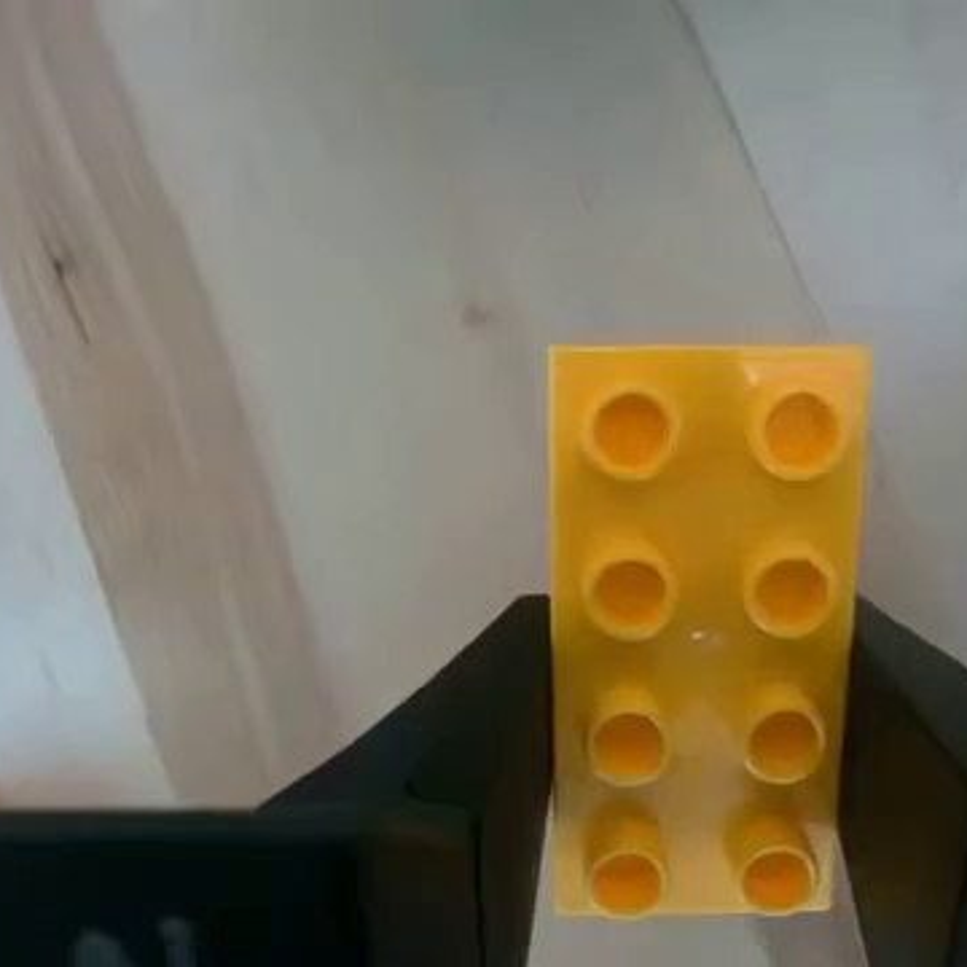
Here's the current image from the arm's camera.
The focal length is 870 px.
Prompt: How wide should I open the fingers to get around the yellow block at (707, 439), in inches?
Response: 1.2 in

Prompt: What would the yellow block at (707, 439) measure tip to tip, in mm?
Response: 60 mm

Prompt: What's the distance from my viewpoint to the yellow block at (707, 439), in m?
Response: 0.085 m

